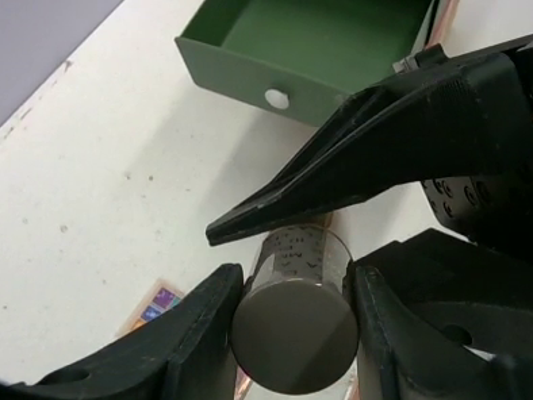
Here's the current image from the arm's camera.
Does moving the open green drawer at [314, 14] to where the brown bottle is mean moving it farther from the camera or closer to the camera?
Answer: closer
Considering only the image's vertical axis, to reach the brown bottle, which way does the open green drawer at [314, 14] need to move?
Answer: down
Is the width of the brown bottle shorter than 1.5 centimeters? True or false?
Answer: False
